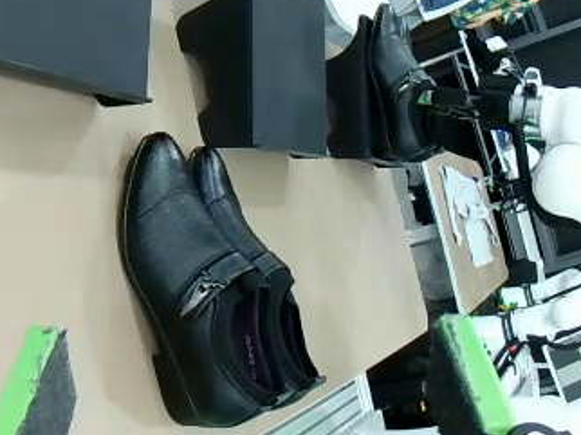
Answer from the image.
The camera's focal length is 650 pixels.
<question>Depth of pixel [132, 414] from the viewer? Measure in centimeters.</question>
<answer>51.5 cm</answer>
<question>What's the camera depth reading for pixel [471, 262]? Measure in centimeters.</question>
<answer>249.6 cm</answer>
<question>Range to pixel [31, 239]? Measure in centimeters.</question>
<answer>46.6 cm</answer>
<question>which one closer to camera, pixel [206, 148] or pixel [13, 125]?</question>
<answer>pixel [13, 125]</answer>
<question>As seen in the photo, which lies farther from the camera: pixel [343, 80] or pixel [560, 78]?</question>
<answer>pixel [560, 78]</answer>
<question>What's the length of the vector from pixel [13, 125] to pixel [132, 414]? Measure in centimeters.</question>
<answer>25.3 cm</answer>
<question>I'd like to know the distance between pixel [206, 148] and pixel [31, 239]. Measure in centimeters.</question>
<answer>23.6 cm</answer>
